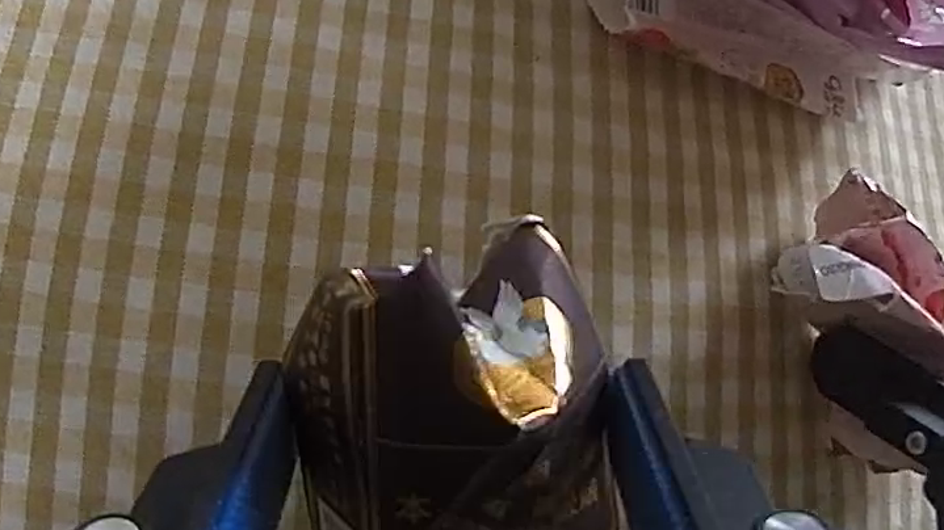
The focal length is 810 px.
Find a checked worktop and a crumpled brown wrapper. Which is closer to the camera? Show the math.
Checked worktop: pixel (68, 12), depth: about 15.6 cm
Crumpled brown wrapper: pixel (462, 419), depth: about 9.4 cm
Comparison: 9.4 < 15.6
Answer: crumpled brown wrapper
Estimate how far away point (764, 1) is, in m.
0.179
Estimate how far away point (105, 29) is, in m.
0.158
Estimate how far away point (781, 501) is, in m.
0.176
